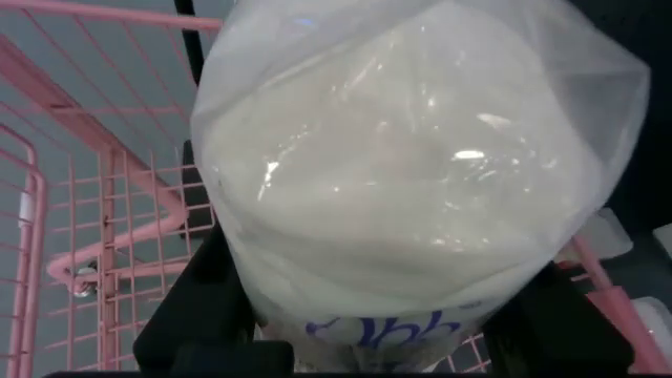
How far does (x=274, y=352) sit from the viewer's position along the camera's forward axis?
68mm

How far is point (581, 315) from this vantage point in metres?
0.080

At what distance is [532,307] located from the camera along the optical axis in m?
0.082

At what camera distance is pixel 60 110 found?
0.317 m

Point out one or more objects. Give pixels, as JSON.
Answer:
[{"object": "pack", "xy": [408, 189]}]

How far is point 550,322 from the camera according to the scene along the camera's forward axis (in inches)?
3.08

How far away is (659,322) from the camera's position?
37.0 cm
